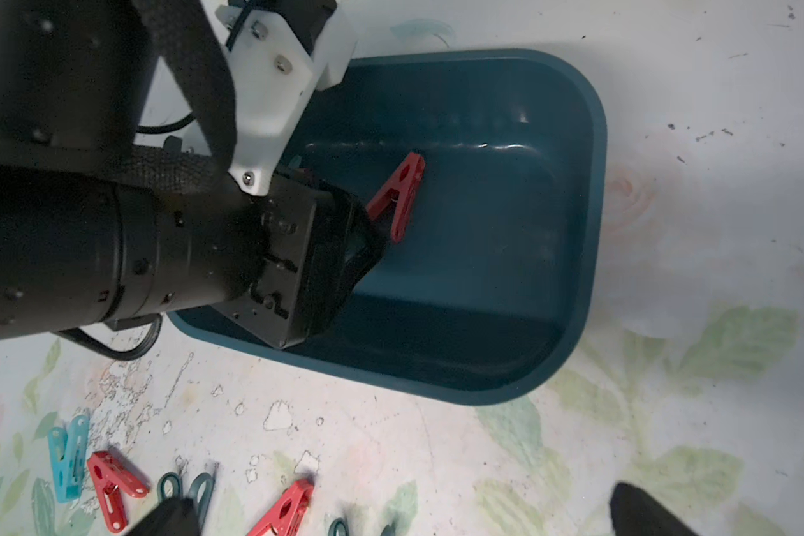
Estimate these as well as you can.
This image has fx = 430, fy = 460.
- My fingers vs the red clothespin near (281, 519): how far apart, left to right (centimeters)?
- Left 6.6 centimeters.
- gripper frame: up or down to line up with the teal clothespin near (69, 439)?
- Down.
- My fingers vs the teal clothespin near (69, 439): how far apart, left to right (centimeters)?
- Left 25.1 centimeters.
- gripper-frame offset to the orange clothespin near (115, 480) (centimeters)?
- Left 19.6 centimeters, down 17.4 centimeters, forward 14.2 centimeters.
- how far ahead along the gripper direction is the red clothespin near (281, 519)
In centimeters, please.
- 10.0 centimeters.
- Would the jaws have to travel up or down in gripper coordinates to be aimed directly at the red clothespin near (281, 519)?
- Down.
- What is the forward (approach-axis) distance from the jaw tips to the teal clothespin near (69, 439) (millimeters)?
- 175 millimeters.
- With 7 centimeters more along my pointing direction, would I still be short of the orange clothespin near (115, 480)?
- Yes.
